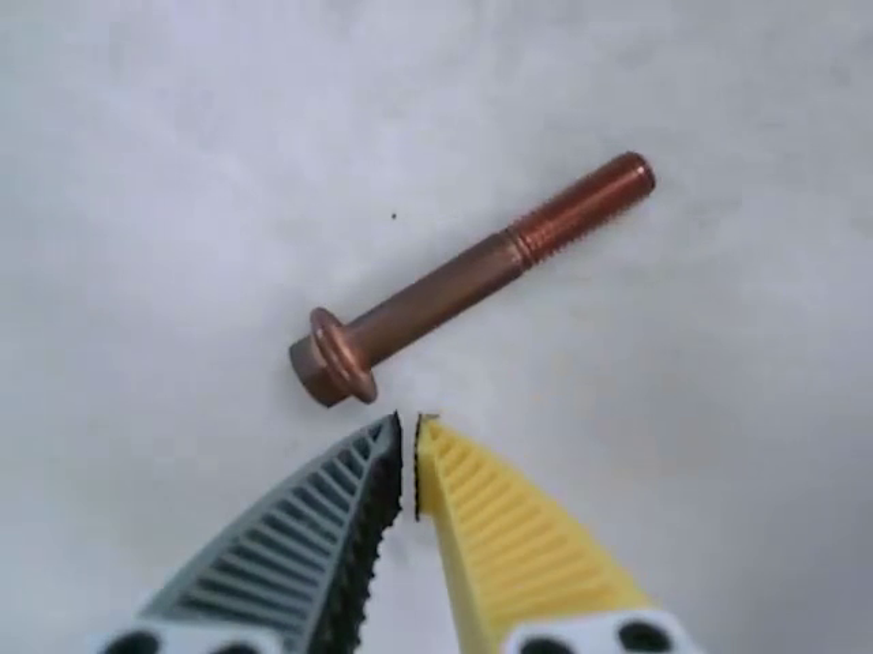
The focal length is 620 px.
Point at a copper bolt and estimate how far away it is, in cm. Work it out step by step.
Pixel: (464, 278)
Opposite edges: (299, 377), (610, 220)
Apparent span = √((610 - 299)² + (377 - 220)²) = 348 px
Actual span ≈ 6.5 cm
Distance from the camera = focal length × actual span / apparent span = 620 × 6.5 / 348 = 11.6 cm
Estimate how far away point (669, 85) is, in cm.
10.8
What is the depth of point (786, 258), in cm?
11.9
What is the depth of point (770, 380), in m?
0.128
